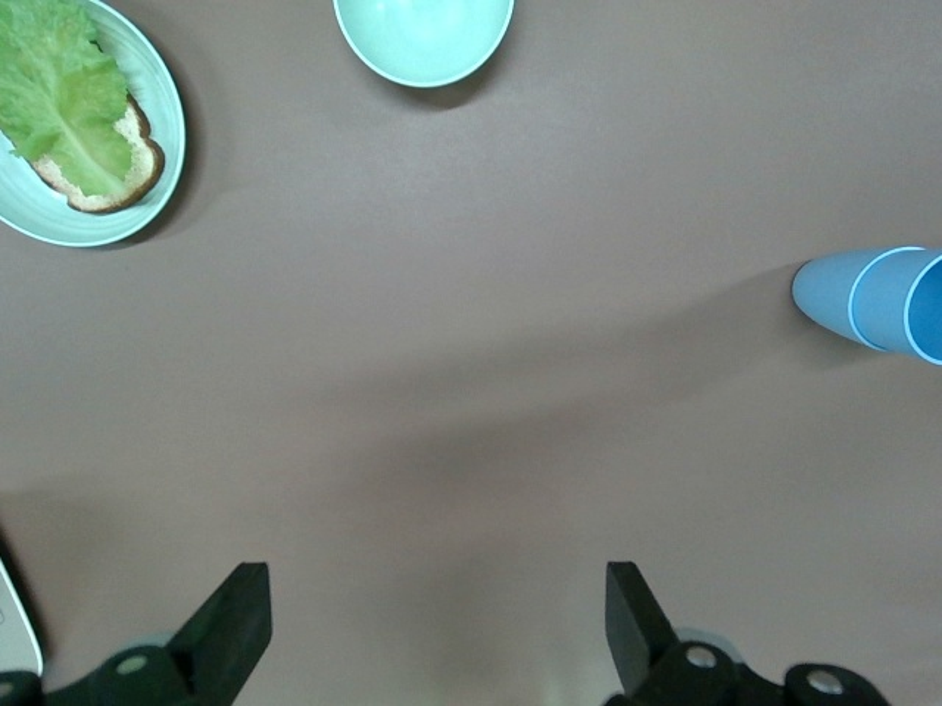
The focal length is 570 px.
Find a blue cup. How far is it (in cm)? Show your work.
Position in the image: (898, 300)
Opposite edges: (897, 253), (897, 352)
Size in pixels = 352 - 253 = 99 px
True size ≈ 7.1 cm
Distance from the camera = focal length · true size / size in pixels = 570 · 7.1 / 99 = 40.9 cm
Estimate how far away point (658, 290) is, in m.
0.517
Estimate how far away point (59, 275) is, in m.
0.512
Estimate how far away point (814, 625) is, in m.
0.596
